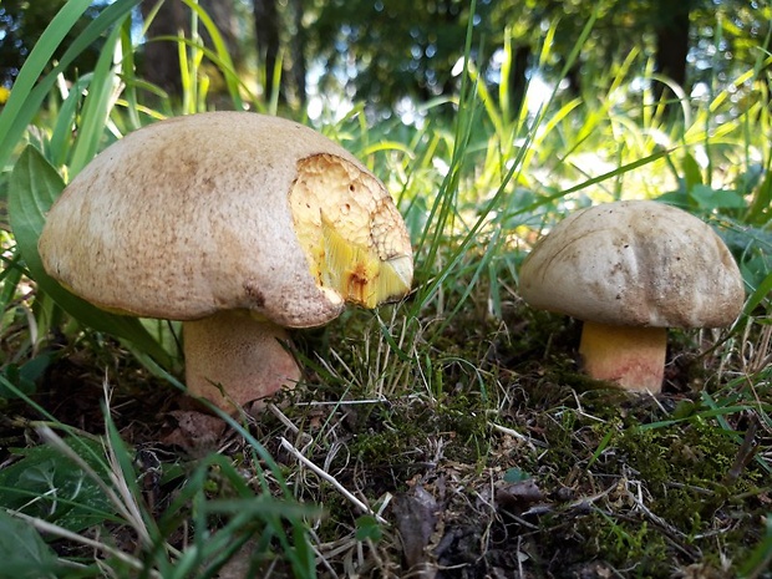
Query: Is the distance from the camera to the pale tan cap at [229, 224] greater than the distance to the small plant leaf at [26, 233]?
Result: no
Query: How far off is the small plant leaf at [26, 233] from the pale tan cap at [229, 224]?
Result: 3.6 in
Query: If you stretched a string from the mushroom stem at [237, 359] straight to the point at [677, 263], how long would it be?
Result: 6.5 in
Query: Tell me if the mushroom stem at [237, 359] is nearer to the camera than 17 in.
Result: yes
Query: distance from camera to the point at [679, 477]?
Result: 9.7 in
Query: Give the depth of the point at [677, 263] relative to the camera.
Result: 11.1 in
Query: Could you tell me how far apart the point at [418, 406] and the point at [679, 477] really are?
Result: 3.5 in
